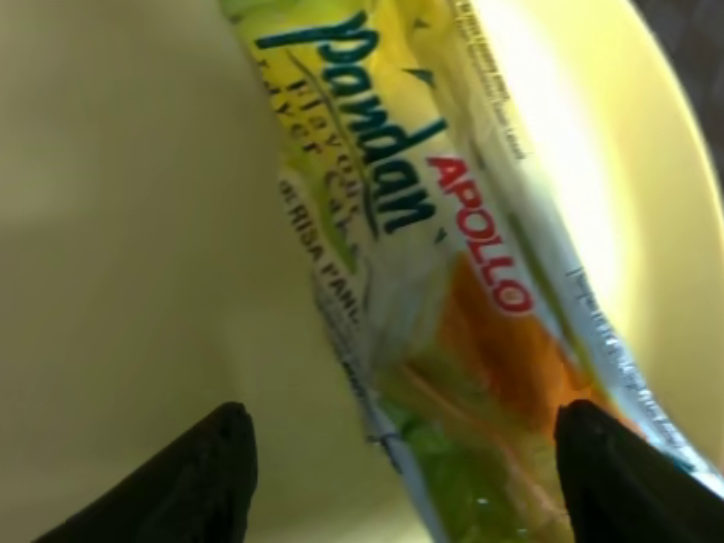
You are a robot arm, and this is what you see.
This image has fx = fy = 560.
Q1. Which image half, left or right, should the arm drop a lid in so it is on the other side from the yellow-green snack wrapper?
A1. left

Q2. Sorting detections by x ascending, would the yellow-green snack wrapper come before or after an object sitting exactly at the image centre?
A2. after

